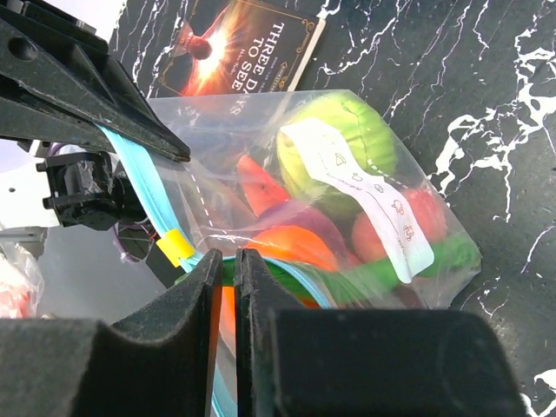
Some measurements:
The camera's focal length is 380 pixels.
Prompt: Say the depth of point column 493, row 92. Give it in centimeters.
Response: 30.7cm

Prompt: Say the depth of point column 526, row 299. Give it in centimeters.
Response: 28.8cm

Prompt: Say the depth of point column 41, row 377. Give it in centimeters.
Response: 2.9cm

Prompt: Say the depth of point column 30, row 369. Give it in centimeters.
Response: 2.9cm

Prompt: Say the depth of point column 23, row 40. Give it in centimeters.
Response: 14.1cm

Prompt: Say the depth of point column 179, row 243. Give it in centimeters.
Response: 16.3cm

